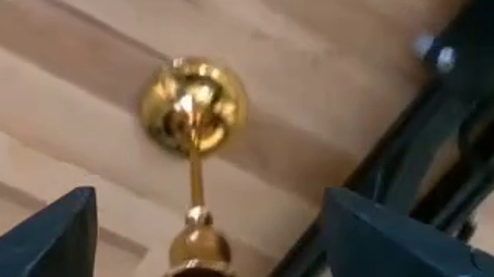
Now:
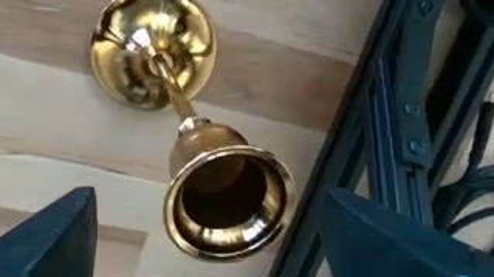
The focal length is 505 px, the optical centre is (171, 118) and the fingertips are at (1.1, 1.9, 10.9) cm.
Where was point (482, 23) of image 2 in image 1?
[473, 166]
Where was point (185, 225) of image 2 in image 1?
out of view
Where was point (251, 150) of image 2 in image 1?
[225, 271]
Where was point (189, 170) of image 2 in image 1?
[181, 270]
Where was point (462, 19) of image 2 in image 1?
[458, 157]
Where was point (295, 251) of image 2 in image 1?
out of view
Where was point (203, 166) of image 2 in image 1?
[190, 269]
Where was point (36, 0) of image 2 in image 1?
[109, 49]
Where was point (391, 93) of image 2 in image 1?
[382, 196]
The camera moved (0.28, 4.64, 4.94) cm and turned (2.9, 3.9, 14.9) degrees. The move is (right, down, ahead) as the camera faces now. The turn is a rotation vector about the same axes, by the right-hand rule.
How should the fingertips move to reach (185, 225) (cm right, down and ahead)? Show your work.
Match in image 1: out of view, so can't triangulate
Depth by eye: about 12.4 cm
Right of the camera = (x - centre x) * depth / focal length = (185 - 171) * 12.4 / 505 = 0.3 cm
Down from the camera = (y - centre y) * depth / focal length = (225 - 118) * 12.4 / 505 = 2.6 cm
From the fingertips = (right, down, depth) - fingertips = (0.3, 2.6, 12.4) - (1.1, 1.9, 10.9) = (-0.8, 0.7, 1.5) cm
Between the fingers? maybe
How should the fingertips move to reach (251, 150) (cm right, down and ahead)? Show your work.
Match in image 1: (225, 271)
Lens distortion: small
With the camera's turn undone = (225, 271) rotated by (-2.9, -3.9, -14.9) degrees = (232, 283)
Shift in y = 283 - 150 = 133 px
Pixels from centre = 283 - 118 = 165 px
Depth = (focal length * move down - pixels from centre * move ahead) / shift = (505 * 4.64 - 165 * 4.94) / 133 = (2343.2 - 815.1) / 133 = 1528.1 / 133 = 11.5 cm
Right of the camera = (x - centre x) * depth / focal length = (251 - 171) * 11.5 / 505 = 1.8 cm
Down from the camera = (y - centre y) * depth / focal length = (150 - 118) * 11.5 / 505 = 0.7 cm
From the fingertips = (right, down, depth) - fingertips = (1.8, 0.7, 11.5) - (1.1, 1.9, 10.9) = (0.7, -1.2, 0.6) cm
Between the fingers? maybe
